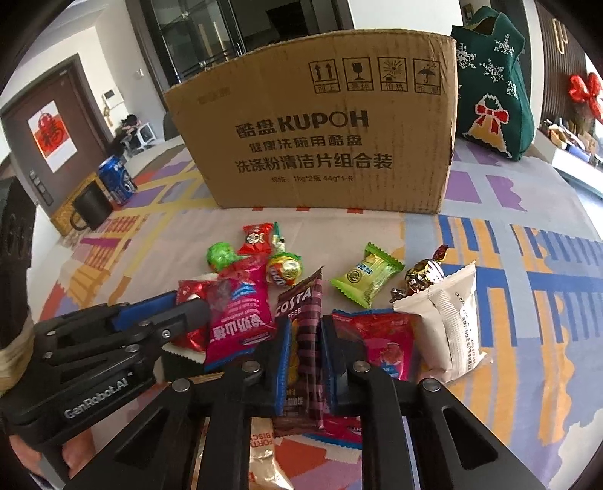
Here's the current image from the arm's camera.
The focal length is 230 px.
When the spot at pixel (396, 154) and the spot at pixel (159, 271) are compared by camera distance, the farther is the spot at pixel (159, 271).
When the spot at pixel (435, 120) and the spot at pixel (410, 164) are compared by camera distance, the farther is the spot at pixel (410, 164).
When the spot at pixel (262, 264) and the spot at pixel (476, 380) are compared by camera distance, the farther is the spot at pixel (262, 264).
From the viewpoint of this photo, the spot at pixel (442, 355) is 9 centimeters away.
